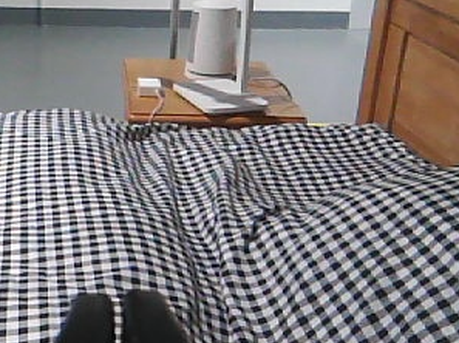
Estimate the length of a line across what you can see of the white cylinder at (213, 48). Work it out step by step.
True size ≈ 18.8 cm
Edge pixels: (211, 76), (217, 1)
Apparent size = √((217 - 211)² + (76 - 1)²) = 75 px
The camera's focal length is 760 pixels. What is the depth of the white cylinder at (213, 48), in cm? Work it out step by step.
Depth = focal length · true size / apparent size = 760 · 18.8 / 75 = 190.5 cm
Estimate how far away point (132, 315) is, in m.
0.10
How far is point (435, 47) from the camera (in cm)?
130.2
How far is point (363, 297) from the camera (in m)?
0.81
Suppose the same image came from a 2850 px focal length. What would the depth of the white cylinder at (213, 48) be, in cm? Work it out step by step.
Depth = focal length · true size / apparent size = 2850 · 18.8 / 75 = 714.4 cm
